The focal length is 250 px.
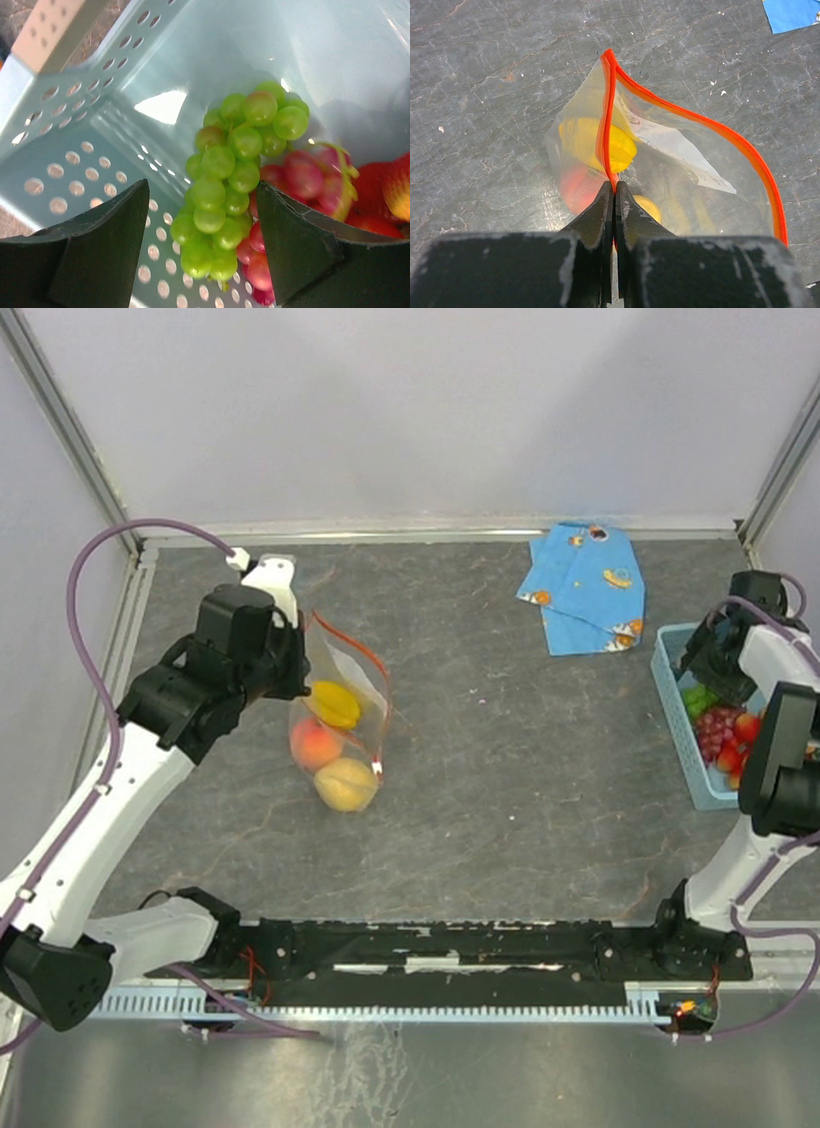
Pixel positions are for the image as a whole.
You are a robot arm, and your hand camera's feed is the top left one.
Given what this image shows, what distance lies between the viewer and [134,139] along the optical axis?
18.1cm

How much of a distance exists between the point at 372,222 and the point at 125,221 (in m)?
0.123

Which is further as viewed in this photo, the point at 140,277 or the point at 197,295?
the point at 197,295

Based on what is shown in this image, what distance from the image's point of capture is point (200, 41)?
0.151 metres

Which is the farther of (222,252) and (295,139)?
(295,139)

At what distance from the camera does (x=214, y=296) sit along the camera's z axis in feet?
0.588

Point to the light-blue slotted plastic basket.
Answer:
(83,161)

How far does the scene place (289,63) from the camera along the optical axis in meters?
0.151

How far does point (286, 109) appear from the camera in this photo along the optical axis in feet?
0.466

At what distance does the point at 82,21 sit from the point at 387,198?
155 mm

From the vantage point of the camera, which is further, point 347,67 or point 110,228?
point 347,67

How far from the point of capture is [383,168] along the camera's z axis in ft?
0.452

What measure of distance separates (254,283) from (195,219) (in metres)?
0.059

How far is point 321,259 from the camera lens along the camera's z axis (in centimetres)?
6.8

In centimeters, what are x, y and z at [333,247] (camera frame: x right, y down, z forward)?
(3.2, 2.3, 6.1)

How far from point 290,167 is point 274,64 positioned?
2.50 inches

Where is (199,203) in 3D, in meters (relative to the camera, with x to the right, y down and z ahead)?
(-0.003, 0.027, 0.140)

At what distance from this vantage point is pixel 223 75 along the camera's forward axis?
0.516ft
